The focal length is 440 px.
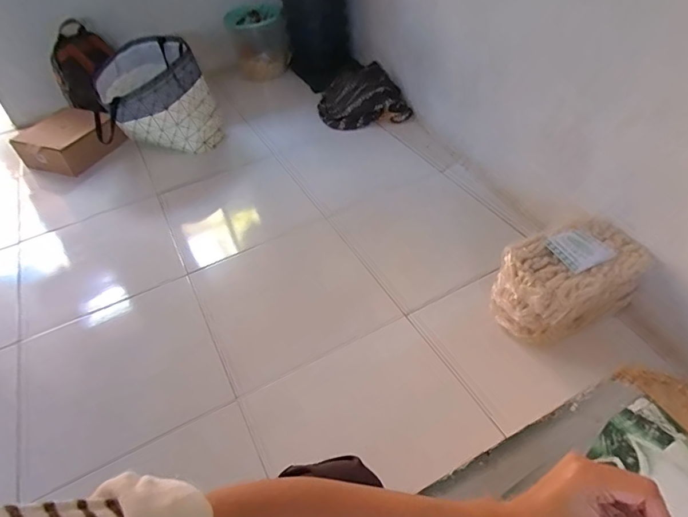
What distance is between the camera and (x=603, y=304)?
890mm

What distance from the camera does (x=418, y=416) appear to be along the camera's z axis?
87.1cm

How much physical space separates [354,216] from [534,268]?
22.70 inches

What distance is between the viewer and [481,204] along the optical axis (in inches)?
51.74

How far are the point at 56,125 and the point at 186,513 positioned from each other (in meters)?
1.646

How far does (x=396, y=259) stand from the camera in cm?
130.3

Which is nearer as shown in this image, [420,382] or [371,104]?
[420,382]

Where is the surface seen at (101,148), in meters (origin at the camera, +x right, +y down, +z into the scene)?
(-0.844, -0.382, 1.540)

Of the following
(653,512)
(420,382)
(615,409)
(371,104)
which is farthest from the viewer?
(371,104)

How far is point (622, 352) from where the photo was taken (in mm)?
855

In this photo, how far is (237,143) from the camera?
1.513 m

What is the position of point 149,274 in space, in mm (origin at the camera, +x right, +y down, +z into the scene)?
(-730, 61, 1656)

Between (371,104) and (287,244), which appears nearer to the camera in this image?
(287,244)

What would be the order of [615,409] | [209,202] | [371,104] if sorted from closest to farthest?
[615,409] → [209,202] → [371,104]

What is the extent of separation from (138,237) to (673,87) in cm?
143.5

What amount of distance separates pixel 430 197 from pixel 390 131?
380mm

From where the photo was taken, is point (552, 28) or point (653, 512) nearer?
point (653, 512)

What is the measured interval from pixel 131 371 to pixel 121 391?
0.367 ft

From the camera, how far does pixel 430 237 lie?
1.322 m

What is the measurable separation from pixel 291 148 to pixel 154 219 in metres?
0.511

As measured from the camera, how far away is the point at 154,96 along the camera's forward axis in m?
1.369

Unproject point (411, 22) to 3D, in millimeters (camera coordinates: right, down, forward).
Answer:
(229, -802, 1507)

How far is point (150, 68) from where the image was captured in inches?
63.83
